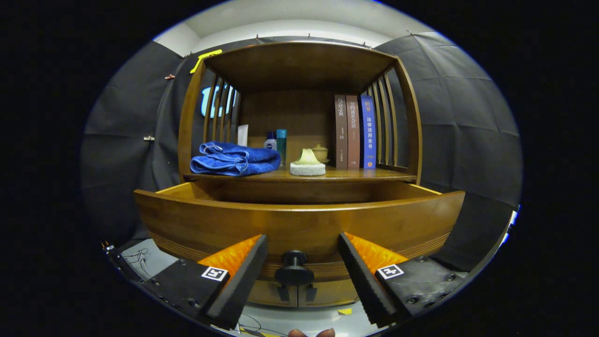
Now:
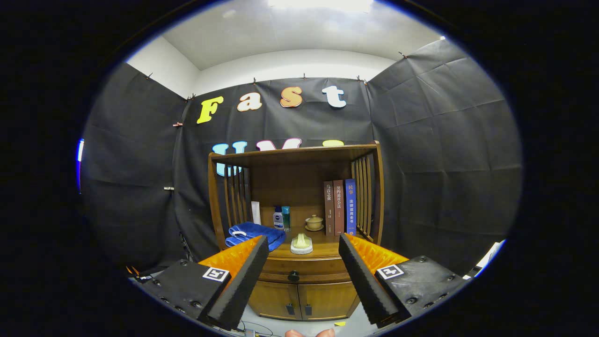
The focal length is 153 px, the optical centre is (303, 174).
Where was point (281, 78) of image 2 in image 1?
[285, 36]
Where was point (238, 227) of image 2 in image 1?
[214, 143]
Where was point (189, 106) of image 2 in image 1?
[184, 61]
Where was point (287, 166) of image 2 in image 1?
[286, 91]
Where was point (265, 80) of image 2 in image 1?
[268, 36]
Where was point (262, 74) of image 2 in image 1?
[265, 34]
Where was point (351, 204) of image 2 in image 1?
[369, 124]
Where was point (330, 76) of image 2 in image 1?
[335, 38]
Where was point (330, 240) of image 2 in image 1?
[343, 168]
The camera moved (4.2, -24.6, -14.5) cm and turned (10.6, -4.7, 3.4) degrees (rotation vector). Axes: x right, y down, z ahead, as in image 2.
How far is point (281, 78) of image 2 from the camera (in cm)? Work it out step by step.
Match in image 1: (285, 36)
Lens distortion: too large to triangulate
Estimated depth ≈ 124.7 cm
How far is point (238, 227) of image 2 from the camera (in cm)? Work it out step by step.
Match in image 1: (214, 143)
Lens distortion: too large to triangulate
Estimated depth ≈ 51.9 cm
